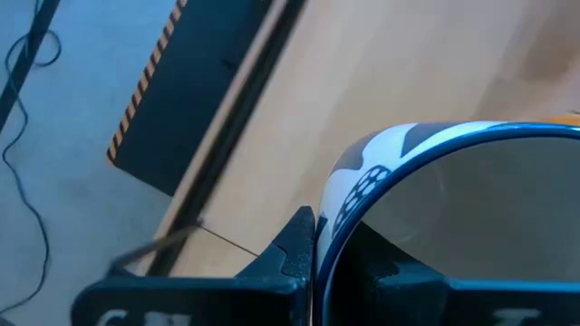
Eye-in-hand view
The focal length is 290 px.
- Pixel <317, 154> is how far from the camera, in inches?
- ~11.5 in.
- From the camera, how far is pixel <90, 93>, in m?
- ~1.232 m.
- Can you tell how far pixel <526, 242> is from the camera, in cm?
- ~12.0 cm.
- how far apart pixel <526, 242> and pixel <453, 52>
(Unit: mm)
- ~225 mm.
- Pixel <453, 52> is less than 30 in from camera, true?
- Yes.
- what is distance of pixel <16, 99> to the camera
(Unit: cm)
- ~126.0 cm.
